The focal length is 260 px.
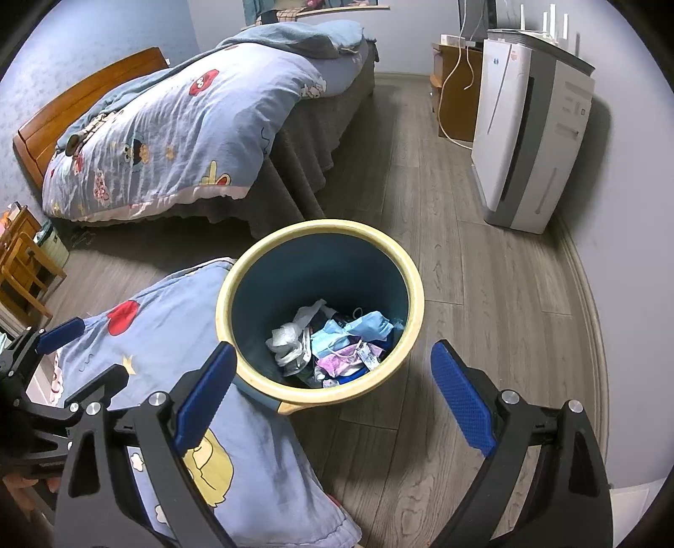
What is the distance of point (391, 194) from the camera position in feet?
2.729

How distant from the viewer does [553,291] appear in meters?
0.535

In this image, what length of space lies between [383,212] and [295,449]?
2.250 feet

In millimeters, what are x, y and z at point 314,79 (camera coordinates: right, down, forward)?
(-37, -392, 406)

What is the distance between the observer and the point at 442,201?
790mm

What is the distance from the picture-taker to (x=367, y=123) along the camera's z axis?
49.59 inches

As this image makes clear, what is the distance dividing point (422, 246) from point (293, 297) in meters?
0.405

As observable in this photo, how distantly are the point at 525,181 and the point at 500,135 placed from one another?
14.9cm

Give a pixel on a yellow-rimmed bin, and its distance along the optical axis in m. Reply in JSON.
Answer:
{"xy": [415, 295], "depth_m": 0.291}

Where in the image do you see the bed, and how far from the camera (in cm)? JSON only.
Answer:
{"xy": [177, 127], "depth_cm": 40.9}

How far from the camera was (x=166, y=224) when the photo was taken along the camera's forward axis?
35.16 inches

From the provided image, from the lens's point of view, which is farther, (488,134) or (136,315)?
(488,134)

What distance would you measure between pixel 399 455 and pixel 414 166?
96.3 cm

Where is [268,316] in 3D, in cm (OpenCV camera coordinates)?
(-10.9, 6.8, 42.6)

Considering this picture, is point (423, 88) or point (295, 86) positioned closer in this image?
point (295, 86)

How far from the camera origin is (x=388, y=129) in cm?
118.9

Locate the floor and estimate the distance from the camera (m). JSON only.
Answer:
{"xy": [485, 329], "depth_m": 0.517}

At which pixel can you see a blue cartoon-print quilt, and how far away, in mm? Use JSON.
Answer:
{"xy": [169, 337], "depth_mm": 327}

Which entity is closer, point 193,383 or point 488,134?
point 193,383

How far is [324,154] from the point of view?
666 mm

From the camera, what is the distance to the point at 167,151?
45.1cm
